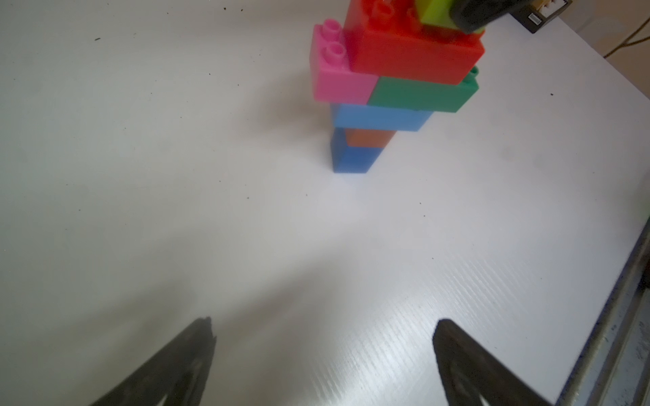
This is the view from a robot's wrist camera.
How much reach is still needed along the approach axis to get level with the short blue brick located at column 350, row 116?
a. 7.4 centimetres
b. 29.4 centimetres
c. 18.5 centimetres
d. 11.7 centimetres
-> a
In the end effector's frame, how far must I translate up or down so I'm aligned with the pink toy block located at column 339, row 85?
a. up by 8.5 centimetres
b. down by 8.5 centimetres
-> a
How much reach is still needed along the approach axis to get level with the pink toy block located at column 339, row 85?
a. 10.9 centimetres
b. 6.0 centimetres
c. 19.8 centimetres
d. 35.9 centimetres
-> b
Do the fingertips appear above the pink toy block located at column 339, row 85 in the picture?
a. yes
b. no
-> b
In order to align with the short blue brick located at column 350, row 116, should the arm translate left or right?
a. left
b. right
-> b
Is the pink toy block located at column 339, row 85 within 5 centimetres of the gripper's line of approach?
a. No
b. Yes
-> a
